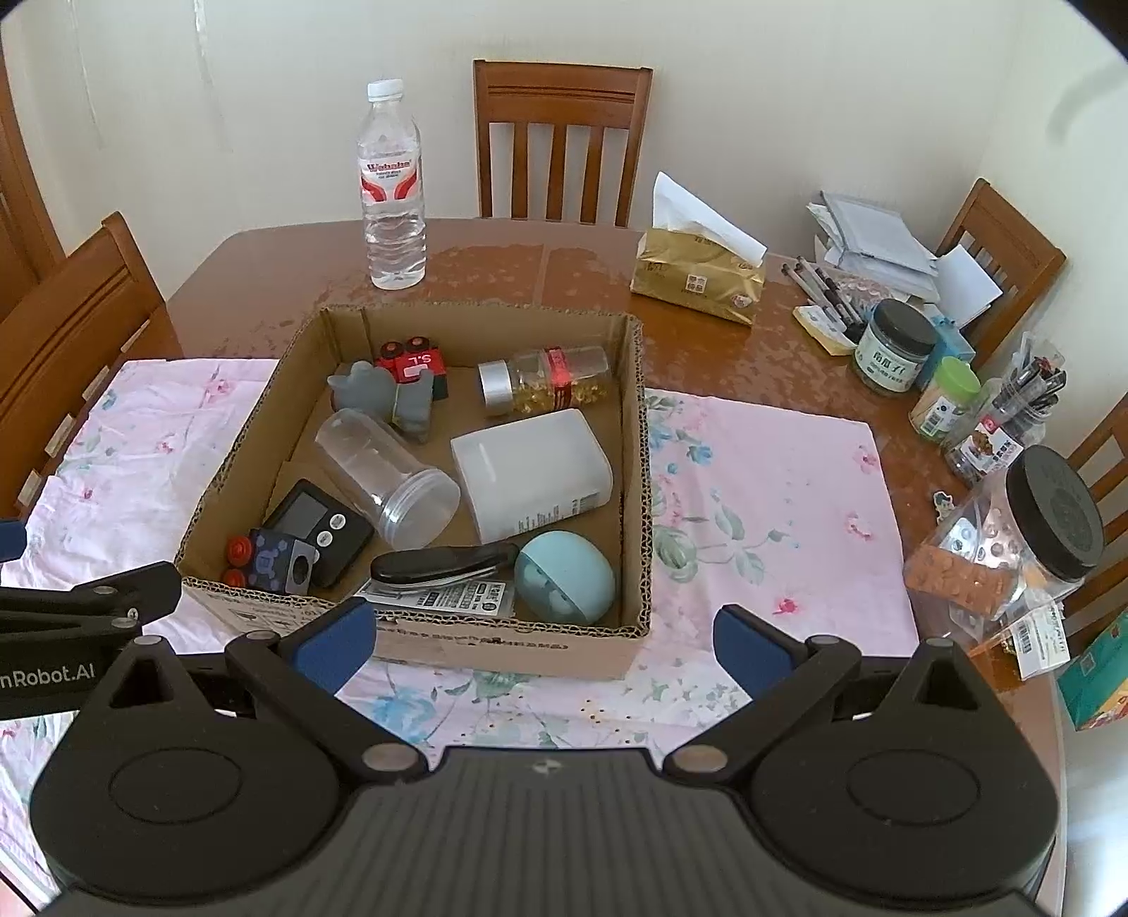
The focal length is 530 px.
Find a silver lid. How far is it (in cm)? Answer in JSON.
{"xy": [495, 374], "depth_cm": 35.3}
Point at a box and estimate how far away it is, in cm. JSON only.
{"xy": [272, 453], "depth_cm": 32.8}
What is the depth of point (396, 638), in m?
0.24
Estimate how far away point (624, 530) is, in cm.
31.5
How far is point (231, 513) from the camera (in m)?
0.28
